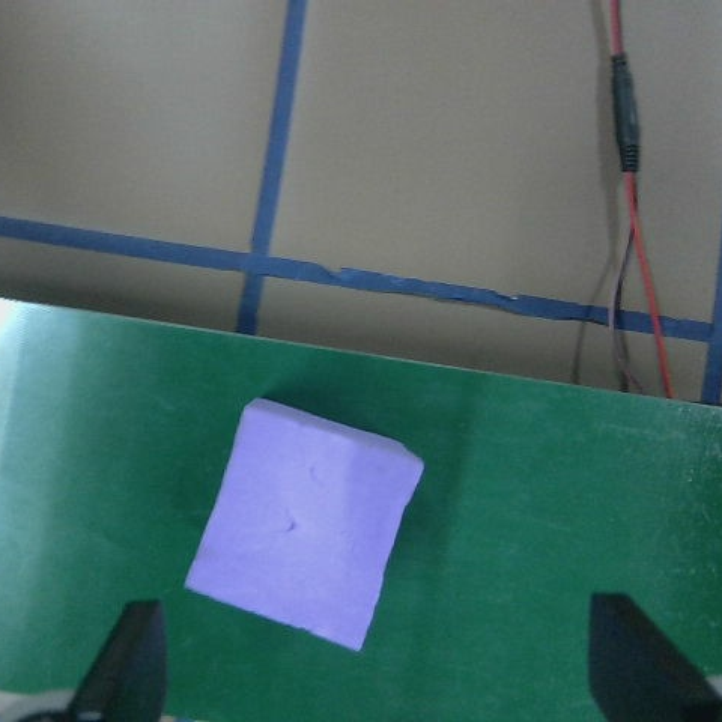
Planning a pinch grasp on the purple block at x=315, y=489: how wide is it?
6.3 cm
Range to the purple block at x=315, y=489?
24.4 cm
